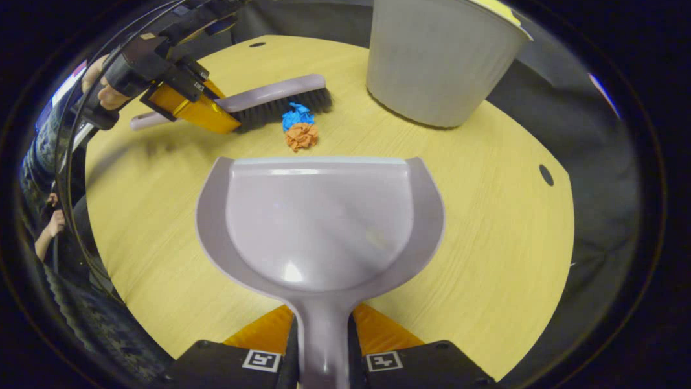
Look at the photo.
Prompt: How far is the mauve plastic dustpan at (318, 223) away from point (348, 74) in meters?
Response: 0.340

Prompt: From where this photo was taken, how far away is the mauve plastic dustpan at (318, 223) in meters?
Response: 0.182

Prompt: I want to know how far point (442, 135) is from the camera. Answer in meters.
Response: 0.281

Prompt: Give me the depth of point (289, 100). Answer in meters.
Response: 0.260

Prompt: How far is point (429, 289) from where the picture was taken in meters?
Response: 0.177

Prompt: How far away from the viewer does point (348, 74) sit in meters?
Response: 0.354

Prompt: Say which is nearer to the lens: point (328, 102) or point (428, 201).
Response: point (428, 201)

